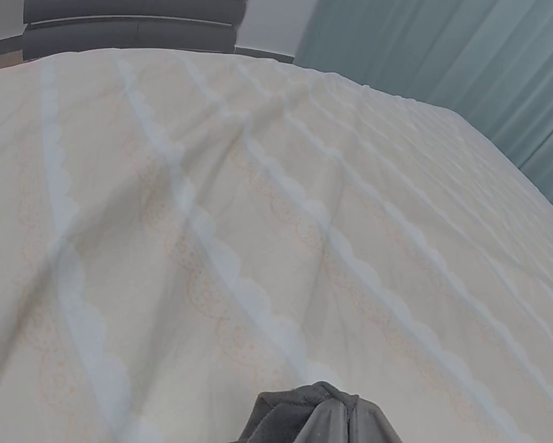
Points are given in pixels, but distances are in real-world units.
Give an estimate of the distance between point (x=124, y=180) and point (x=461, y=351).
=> approx. 9.8 inches
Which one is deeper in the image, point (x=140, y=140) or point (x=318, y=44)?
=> point (x=318, y=44)
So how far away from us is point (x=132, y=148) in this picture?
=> approx. 7.8 inches
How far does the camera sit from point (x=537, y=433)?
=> approx. 4.1 inches
